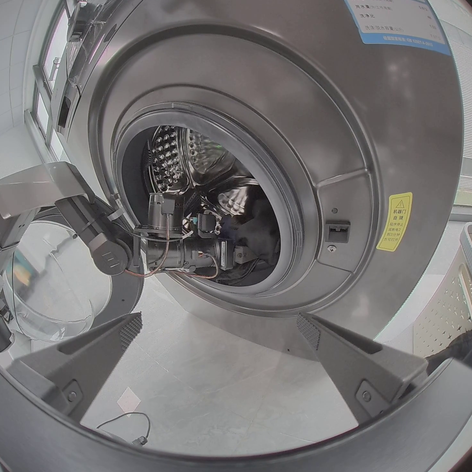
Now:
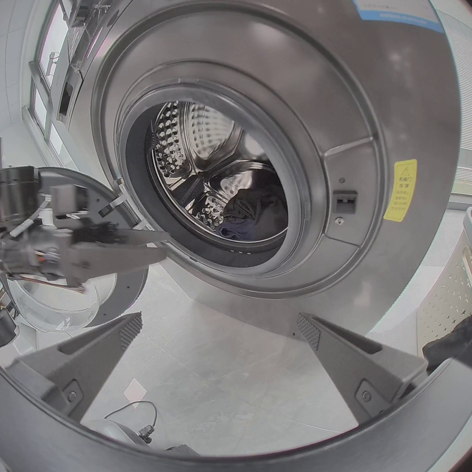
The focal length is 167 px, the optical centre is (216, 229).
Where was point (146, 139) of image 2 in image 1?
[142, 156]
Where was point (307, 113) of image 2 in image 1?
[301, 143]
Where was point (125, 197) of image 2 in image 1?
[122, 212]
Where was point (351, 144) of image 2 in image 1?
[345, 175]
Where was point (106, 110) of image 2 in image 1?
[103, 127]
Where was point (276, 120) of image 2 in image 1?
[269, 150]
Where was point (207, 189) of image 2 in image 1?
[204, 203]
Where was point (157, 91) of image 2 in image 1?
[152, 114]
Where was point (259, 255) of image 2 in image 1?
[253, 274]
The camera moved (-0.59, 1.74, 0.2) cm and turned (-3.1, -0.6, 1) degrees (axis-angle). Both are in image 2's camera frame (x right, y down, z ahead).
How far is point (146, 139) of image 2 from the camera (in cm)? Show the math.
Match in image 1: (142, 156)
Lens distortion: too large to triangulate
Depth ≈ 26.3 cm
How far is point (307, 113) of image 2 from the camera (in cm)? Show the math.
Match in image 1: (301, 143)
Lens distortion: too large to triangulate
Depth ≈ 9.9 cm
